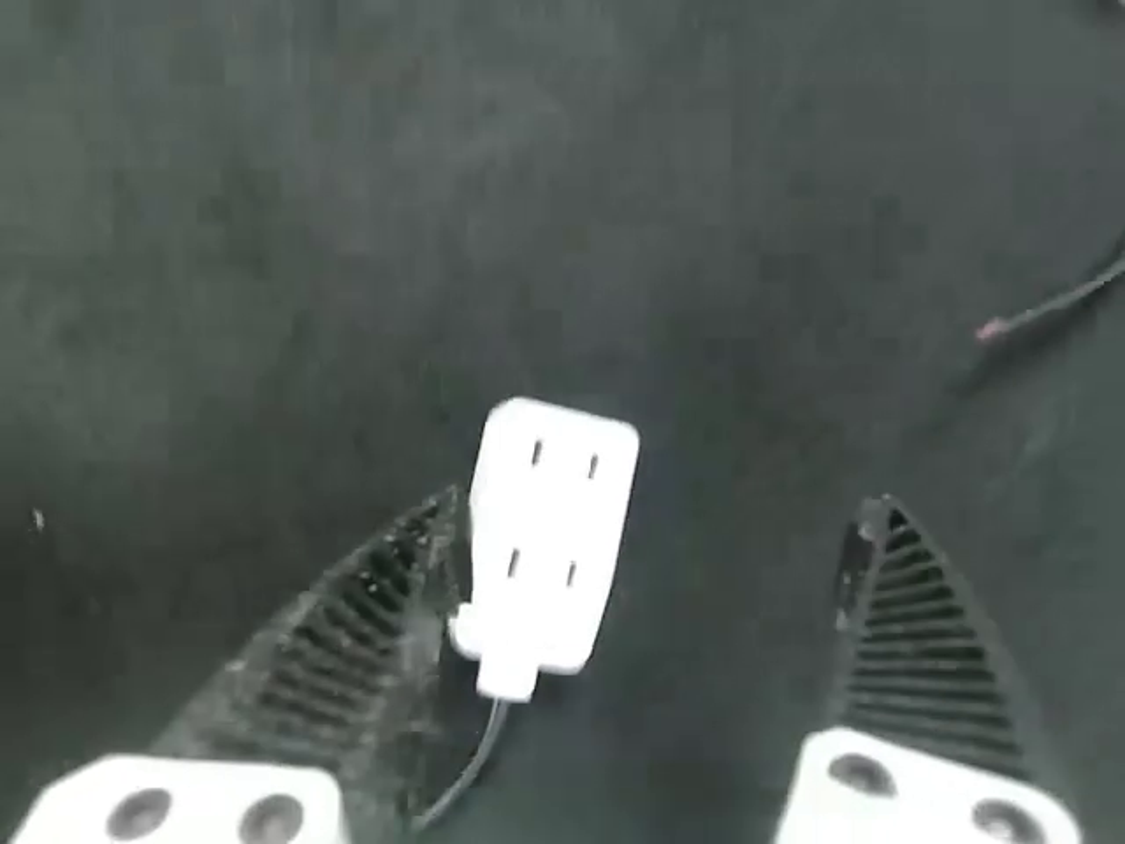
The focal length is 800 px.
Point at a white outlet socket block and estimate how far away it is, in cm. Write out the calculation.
Location: (552, 479)
Edges: (509, 701), (567, 407)
Size in pixels = sqrt((567 - 509)^2 + (701 - 407)^2) = 300 px
Real size: about 6.0 cm
Distance from the camera = focal length * real size / size in pixels = 800 * 6.0 / 300 = 16.0 cm
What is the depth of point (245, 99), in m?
0.181
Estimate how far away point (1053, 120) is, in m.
0.200
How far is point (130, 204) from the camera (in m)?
0.175
